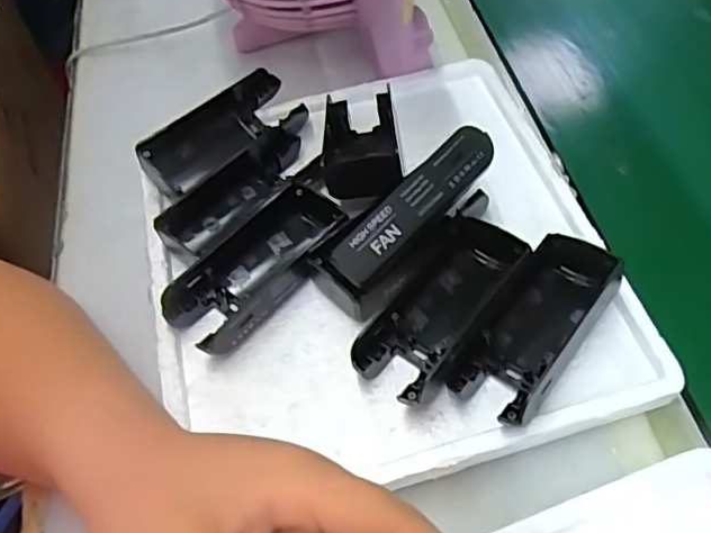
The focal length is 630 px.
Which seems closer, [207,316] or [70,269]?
[207,316]

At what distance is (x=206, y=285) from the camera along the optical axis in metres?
0.351

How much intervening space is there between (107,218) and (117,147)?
0.068 m

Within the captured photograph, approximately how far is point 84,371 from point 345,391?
12.4 cm

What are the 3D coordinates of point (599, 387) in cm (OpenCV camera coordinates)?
(12.5, 6.2, 31.3)

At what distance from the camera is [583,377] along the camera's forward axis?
1.047 ft

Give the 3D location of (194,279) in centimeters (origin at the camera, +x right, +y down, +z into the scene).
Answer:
(-8.7, 0.7, 34.6)

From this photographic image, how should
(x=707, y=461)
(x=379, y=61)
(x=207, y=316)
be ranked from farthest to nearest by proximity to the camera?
(x=379, y=61) → (x=207, y=316) → (x=707, y=461)

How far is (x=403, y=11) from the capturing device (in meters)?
0.420

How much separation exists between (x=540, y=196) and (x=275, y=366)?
0.197 metres

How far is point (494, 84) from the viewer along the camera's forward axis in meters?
0.442

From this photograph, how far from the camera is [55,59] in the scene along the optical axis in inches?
34.77

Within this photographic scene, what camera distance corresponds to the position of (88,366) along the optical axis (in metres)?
0.276

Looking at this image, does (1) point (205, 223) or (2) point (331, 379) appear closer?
(2) point (331, 379)

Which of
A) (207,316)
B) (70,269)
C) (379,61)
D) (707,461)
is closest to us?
(707,461)

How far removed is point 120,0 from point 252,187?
0.873ft

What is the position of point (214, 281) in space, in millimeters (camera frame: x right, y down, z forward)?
(-78, 8, 353)

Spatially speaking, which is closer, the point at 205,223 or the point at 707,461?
the point at 707,461

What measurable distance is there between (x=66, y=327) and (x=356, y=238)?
0.473ft

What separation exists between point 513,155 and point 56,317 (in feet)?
0.950

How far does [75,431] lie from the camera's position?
236mm

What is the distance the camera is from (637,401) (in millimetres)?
301

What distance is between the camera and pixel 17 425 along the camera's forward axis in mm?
248
